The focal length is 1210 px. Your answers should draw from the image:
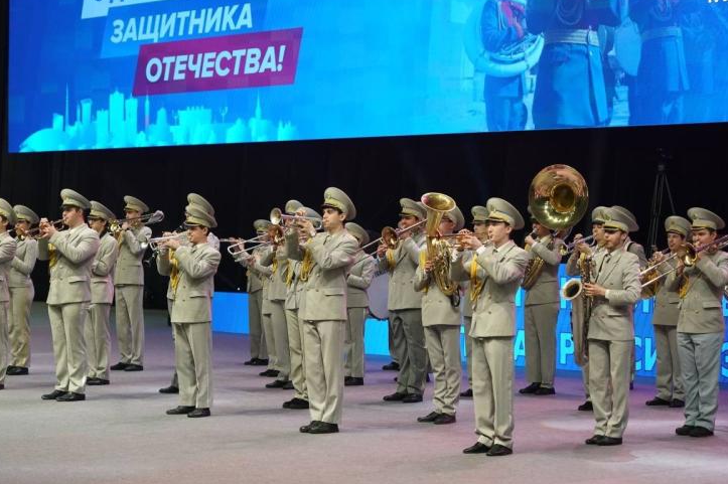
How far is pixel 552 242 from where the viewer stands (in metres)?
10.5

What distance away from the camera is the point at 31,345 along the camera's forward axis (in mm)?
14010

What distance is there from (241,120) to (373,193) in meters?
2.14

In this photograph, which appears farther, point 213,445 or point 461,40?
point 461,40

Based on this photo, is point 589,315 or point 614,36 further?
point 614,36

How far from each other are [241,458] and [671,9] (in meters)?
6.36

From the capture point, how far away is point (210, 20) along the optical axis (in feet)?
49.1

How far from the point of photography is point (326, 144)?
1623 centimetres

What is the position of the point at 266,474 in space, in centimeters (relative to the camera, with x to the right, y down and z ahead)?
(-53, 127, 659)

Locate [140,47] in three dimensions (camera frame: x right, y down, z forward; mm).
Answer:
(-2893, -2515, 15600)

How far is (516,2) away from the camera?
12.1m

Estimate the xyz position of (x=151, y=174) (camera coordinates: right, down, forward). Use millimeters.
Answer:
(-3358, -1066, 19058)

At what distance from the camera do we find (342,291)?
8.34 m

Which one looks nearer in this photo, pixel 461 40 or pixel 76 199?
pixel 76 199

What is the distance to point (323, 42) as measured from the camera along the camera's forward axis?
45.2ft

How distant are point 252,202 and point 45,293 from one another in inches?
222

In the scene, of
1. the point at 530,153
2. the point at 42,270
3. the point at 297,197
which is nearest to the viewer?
the point at 530,153

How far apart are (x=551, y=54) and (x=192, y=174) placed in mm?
7918

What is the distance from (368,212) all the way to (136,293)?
4458 millimetres

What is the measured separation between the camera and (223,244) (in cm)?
1789

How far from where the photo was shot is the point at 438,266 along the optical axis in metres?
8.81

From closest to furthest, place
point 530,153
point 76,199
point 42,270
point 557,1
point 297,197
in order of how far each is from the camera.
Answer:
point 76,199, point 557,1, point 530,153, point 297,197, point 42,270

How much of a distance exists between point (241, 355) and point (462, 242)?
253 inches
